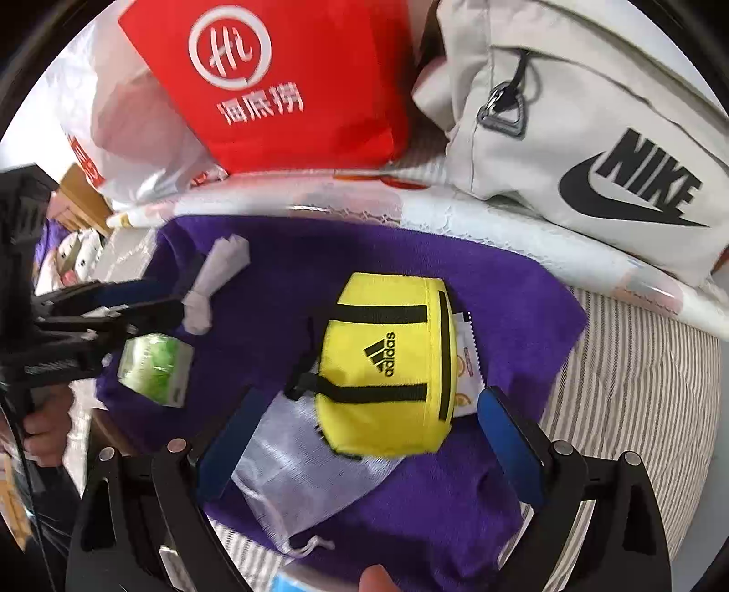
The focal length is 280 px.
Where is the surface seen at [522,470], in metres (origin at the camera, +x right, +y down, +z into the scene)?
(0.046, 0.049, 0.066)

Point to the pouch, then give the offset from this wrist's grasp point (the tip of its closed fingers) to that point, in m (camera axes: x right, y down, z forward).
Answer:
(387, 364), offset (0.008, -0.007, 0.022)

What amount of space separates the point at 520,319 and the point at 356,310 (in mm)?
98

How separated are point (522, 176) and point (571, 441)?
180 millimetres

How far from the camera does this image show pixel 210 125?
210mm

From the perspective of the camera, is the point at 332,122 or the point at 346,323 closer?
the point at 346,323

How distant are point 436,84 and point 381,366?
20.3 cm

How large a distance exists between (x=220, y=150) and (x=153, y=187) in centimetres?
10.5

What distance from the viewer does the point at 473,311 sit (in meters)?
0.17

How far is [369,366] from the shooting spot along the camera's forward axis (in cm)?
15.2

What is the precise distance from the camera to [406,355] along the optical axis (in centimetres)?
15.1

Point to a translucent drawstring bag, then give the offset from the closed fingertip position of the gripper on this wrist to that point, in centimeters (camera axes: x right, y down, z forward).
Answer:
[296,478], offset (-4.8, 6.9, 1.9)

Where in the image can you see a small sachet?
[467,364]

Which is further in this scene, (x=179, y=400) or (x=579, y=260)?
(x=179, y=400)

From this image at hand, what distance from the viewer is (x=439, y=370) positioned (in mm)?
141

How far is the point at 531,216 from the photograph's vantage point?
165 mm

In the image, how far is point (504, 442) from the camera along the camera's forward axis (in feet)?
0.27

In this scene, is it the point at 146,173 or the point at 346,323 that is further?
the point at 146,173

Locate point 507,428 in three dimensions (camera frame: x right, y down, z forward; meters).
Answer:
(0.047, 0.040, 0.082)

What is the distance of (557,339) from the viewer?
0.446 ft
